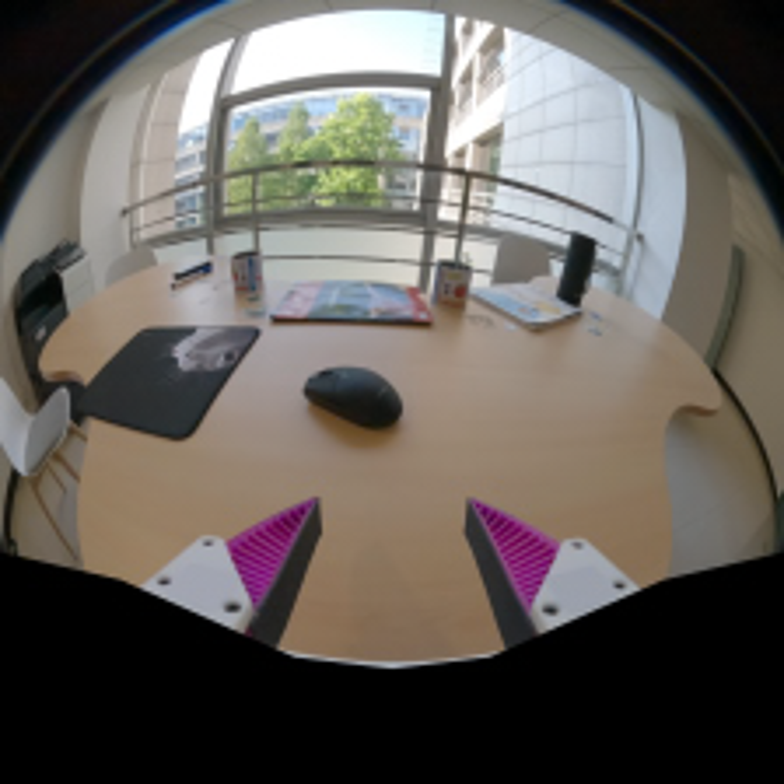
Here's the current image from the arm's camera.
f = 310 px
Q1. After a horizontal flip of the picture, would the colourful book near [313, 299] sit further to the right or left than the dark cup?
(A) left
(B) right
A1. B

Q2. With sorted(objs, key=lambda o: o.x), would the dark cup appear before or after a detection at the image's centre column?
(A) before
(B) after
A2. B

